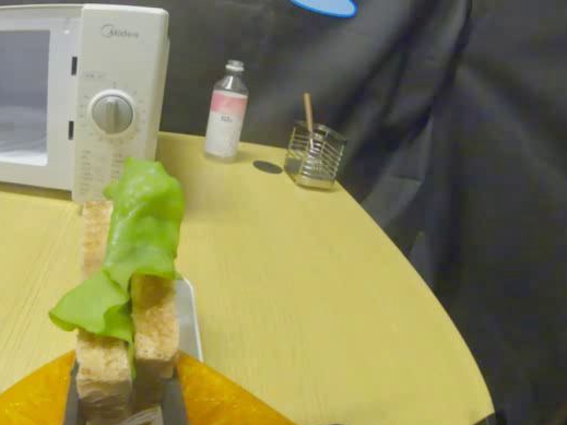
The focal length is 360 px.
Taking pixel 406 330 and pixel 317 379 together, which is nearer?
pixel 317 379

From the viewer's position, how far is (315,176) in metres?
0.610

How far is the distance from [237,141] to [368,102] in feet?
1.182

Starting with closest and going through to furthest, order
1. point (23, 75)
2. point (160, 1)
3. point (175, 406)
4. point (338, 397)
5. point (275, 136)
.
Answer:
point (175, 406), point (338, 397), point (23, 75), point (160, 1), point (275, 136)

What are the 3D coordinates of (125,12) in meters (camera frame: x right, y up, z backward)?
(-0.116, 0.202, -0.238)

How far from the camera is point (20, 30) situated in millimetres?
222

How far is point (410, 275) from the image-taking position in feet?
1.474

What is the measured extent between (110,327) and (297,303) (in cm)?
24.7

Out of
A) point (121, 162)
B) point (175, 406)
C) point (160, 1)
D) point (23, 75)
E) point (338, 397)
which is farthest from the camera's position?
point (160, 1)

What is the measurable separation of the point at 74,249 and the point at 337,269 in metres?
0.288

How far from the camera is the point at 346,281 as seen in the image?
1.277 ft

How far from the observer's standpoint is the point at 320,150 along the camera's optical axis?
0.595 metres

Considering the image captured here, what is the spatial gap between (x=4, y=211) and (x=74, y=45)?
0.709ft

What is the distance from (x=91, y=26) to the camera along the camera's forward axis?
0.236 meters

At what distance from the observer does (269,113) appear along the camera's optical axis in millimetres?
699

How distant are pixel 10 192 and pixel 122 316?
0.333 metres

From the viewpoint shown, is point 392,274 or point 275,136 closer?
point 392,274

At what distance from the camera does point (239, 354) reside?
248 mm

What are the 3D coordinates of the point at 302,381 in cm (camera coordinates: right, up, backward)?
(2.8, -14.3, -24.4)

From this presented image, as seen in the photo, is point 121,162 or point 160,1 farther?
point 160,1

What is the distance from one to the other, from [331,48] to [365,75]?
102 millimetres

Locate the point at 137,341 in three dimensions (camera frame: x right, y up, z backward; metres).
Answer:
(-0.044, -0.049, -0.100)

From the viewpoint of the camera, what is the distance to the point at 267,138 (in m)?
0.733
